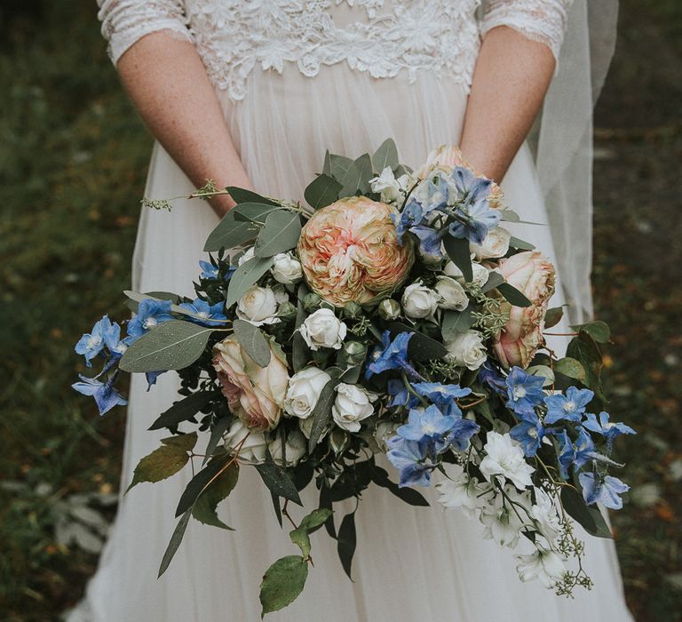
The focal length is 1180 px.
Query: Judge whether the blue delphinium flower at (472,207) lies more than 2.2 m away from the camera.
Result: Nope
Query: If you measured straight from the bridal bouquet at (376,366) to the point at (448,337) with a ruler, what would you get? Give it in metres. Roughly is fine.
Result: 0.06
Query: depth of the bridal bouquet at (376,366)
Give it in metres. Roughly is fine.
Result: 0.91
